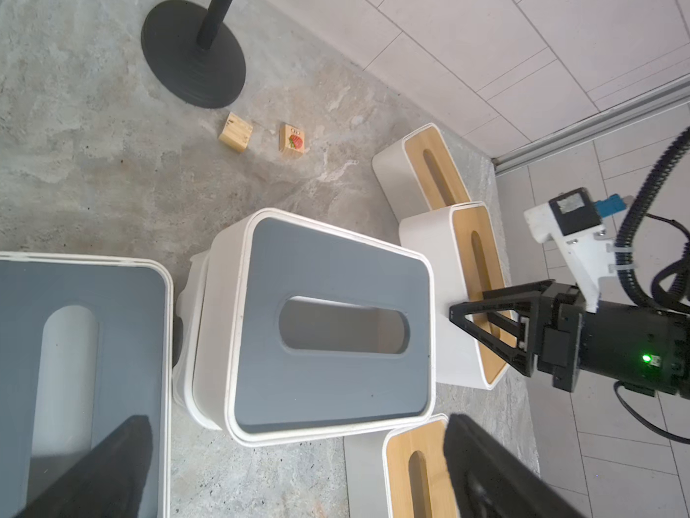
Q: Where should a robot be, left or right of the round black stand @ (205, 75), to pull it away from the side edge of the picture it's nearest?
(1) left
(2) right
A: (2) right
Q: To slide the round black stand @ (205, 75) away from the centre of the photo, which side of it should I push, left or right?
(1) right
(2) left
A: (1) right
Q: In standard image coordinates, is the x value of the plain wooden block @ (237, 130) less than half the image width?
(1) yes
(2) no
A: (1) yes
